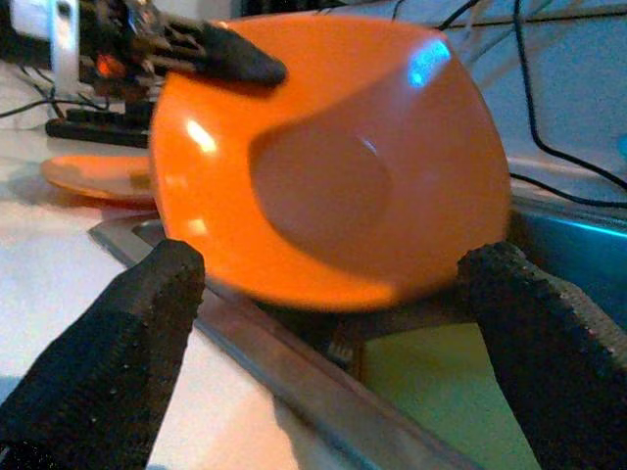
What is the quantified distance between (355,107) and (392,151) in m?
0.04

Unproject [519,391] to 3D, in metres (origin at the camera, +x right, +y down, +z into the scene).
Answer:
(0.041, 0.033, 0.079)

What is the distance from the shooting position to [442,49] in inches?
10.16

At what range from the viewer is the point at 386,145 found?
0.27 metres

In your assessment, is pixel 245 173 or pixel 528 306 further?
pixel 245 173

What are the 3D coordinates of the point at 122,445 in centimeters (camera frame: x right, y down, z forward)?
(-3.0, 3.4, 6.3)

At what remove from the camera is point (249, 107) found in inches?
10.15

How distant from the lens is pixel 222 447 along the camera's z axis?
112 millimetres

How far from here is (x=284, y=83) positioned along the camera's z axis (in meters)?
0.27

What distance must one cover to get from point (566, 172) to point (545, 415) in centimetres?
47.5

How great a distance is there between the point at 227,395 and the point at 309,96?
0.669 feet

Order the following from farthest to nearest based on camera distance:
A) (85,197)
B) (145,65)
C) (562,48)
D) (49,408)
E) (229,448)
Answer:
(562,48) > (85,197) > (145,65) > (229,448) > (49,408)

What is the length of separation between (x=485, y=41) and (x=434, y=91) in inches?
11.40

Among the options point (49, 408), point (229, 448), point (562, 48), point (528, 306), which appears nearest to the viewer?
point (49, 408)

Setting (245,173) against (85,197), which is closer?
(245,173)

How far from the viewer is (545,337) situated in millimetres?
71

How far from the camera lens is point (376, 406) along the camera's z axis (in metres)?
0.13

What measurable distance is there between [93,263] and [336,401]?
161 mm

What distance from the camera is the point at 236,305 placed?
0.571ft

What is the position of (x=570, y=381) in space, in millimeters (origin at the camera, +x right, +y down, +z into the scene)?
(42, 25, 65)

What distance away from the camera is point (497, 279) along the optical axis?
86mm

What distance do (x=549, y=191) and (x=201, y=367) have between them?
45.5cm

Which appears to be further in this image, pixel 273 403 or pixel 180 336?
pixel 273 403
